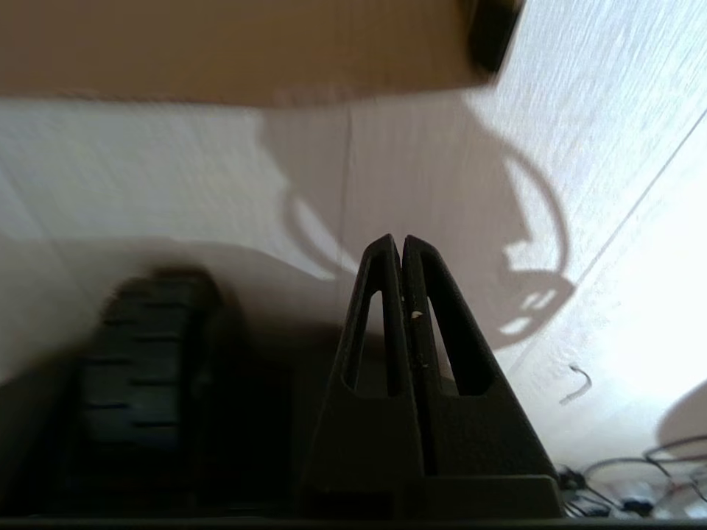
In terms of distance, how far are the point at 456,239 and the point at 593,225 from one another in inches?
3.91

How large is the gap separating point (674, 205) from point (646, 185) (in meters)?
0.03

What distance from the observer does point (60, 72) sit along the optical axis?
0.24 meters

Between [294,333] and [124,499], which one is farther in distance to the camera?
[294,333]

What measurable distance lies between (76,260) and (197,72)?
0.613 feet

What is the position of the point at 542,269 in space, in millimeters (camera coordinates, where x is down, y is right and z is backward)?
(4, 153, -383)

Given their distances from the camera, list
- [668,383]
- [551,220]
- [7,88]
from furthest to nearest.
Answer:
[668,383] > [551,220] > [7,88]

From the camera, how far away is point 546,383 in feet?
1.83

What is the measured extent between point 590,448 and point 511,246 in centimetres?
56.7

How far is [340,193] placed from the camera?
311 millimetres

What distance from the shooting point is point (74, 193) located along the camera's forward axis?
0.30 m

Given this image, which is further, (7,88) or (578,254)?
(578,254)

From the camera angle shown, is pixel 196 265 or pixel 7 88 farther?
pixel 196 265

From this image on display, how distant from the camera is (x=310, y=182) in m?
0.30

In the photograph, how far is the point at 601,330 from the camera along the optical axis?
0.46 metres

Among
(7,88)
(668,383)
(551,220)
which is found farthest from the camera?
(668,383)

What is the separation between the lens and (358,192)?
0.31m

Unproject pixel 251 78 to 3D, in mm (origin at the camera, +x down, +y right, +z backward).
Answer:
(-95, -52, -243)

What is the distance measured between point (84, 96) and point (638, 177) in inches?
13.11

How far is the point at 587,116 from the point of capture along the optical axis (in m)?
0.27

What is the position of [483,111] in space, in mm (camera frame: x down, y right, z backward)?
(-86, 73, -265)

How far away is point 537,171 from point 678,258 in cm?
16.9

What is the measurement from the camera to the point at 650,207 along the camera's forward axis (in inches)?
12.99
